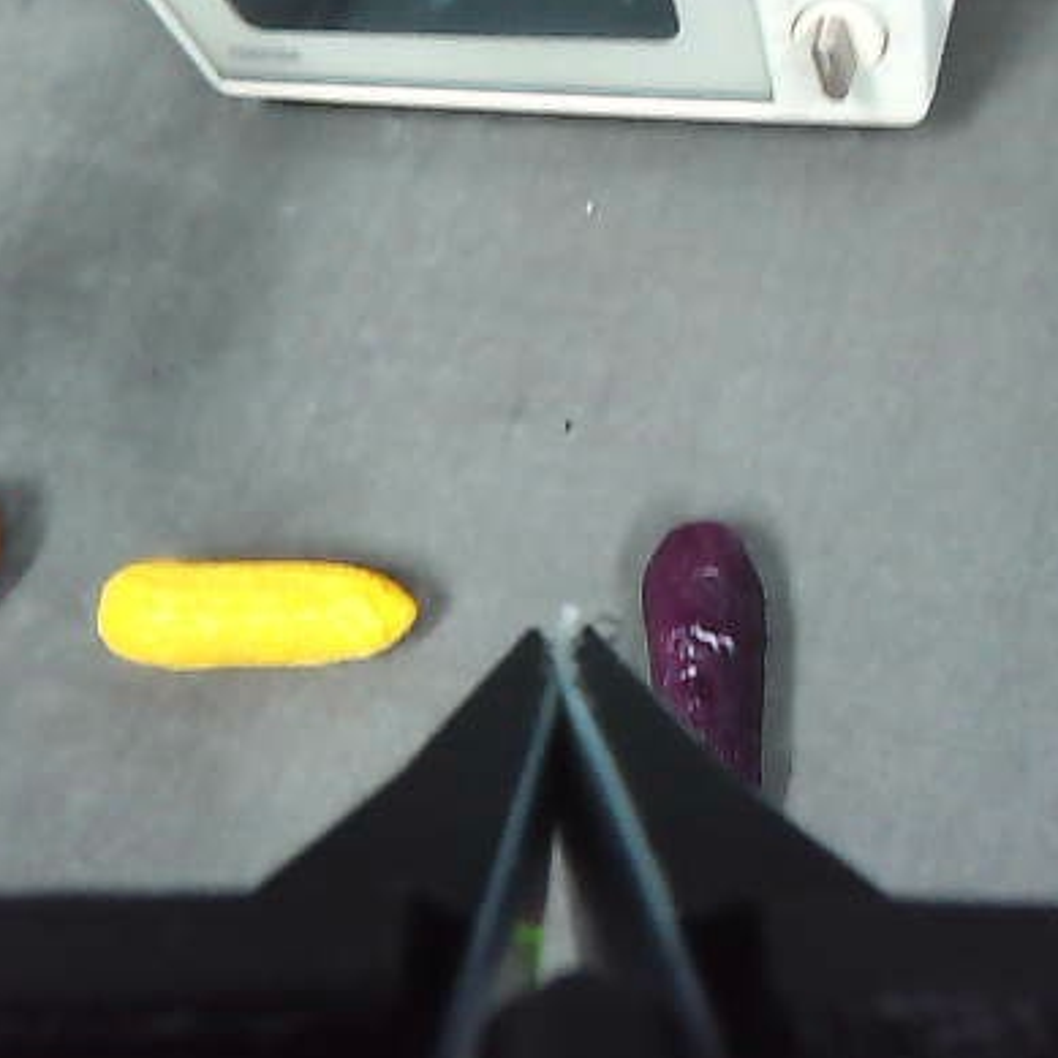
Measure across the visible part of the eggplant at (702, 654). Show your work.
Real size ≈ 4.1 cm
Edges: (648, 654), (765, 654)
Apparent size = 765 - 648 = 117 px
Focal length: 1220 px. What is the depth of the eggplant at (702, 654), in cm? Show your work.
Depth = focal length × real size / apparent size = 1220 × 4.1 / 117 = 42.8 cm
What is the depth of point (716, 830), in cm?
8.8
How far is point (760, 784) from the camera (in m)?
0.436
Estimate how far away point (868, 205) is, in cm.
53.2
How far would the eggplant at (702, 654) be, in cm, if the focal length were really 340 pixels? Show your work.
Depth = focal length × real size / apparent size = 340 × 4.1 / 117 = 11.9 cm
